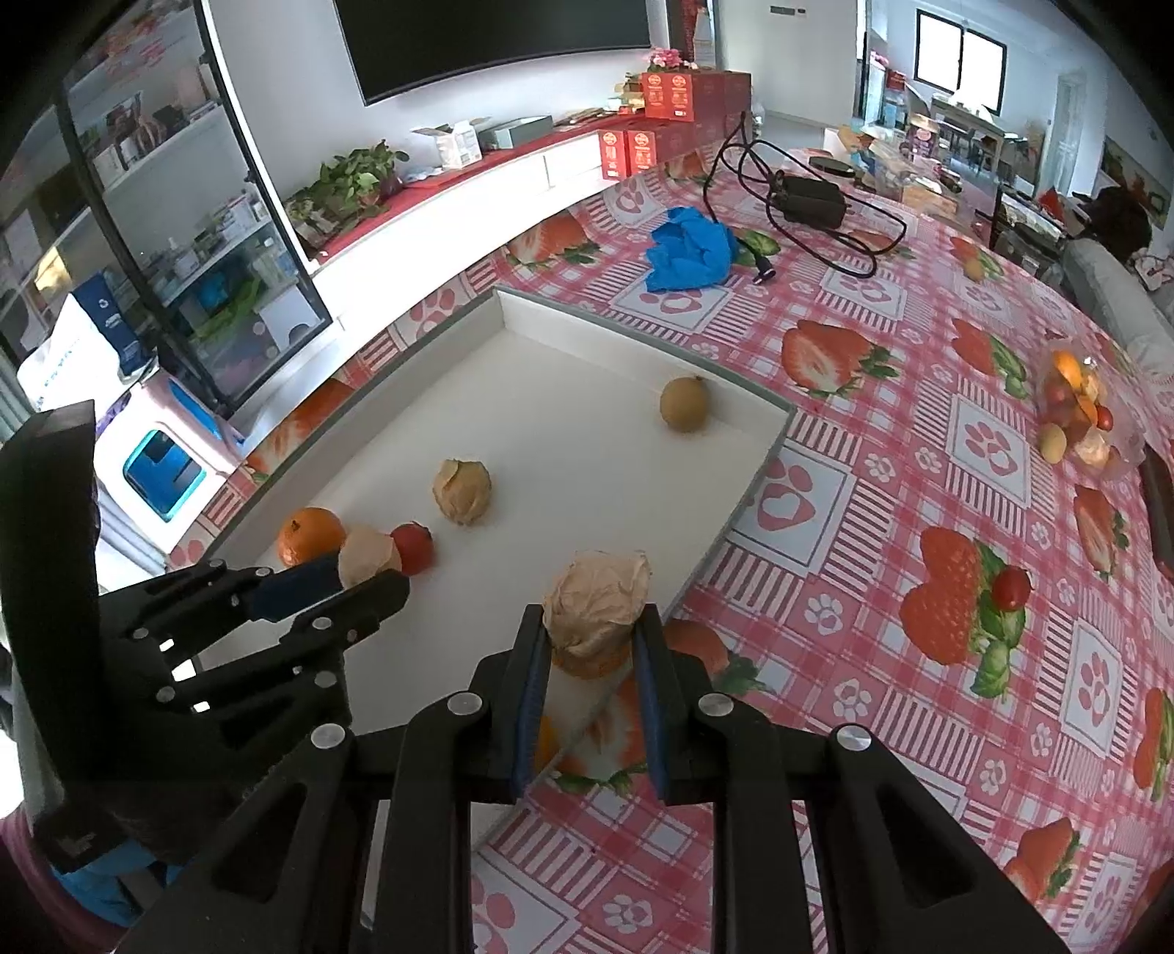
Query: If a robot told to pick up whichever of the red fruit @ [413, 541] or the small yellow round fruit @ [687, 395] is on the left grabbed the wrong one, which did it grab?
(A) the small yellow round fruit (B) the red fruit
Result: (A)
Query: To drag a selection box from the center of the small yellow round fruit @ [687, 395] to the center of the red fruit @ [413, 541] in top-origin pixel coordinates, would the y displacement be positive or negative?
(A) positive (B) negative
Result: (A)
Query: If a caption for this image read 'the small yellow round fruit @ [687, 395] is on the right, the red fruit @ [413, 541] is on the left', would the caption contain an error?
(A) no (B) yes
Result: (A)
